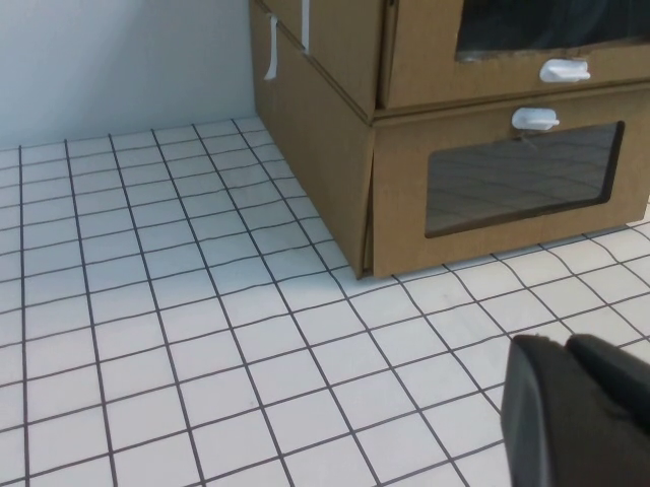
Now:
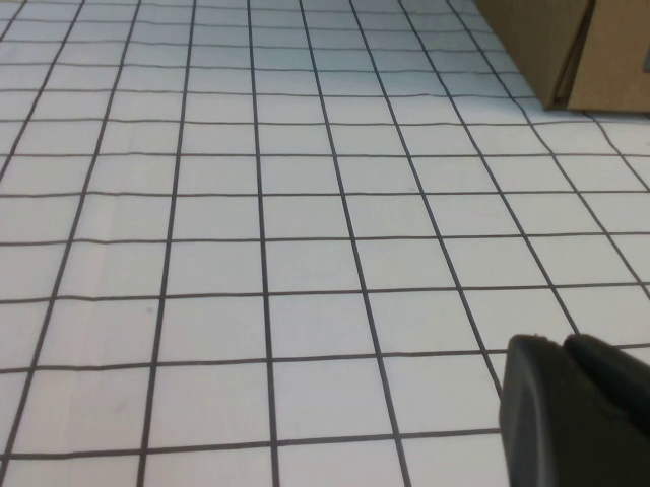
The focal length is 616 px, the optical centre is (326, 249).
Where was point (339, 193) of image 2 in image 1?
[186, 428]
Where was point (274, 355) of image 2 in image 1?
out of view
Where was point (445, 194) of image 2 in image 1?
[281, 402]
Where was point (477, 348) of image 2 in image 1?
out of view
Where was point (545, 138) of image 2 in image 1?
[361, 312]
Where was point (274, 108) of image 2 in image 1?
[114, 337]
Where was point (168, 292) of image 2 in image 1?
out of view
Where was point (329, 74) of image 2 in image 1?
[163, 281]
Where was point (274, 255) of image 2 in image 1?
out of view
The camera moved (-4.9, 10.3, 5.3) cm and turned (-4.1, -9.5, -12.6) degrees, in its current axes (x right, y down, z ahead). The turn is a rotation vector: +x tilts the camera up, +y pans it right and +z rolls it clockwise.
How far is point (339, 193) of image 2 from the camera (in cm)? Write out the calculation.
Same point in image 1: (186, 428)
Lens distortion: small
Without the rotation = (186, 428) rotated by (4.1, 9.5, 12.6) degrees = (262, 355)
Parallax in y = 355 - 193 = 162 px
Pixels from centre = 355 - 249 = 106 px
Depth = (focal length · move down - pixels from centre · move ahead) / parallax = (616 · 10.3 - 106 · 5.3) / 162 = (6344.8 - 561.8) / 162 = 5783 / 162 = 35.7 cm
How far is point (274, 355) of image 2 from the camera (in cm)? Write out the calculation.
Same point in image 1: out of view, so can't triangulate
Estimated depth ≈ 26.8 cm
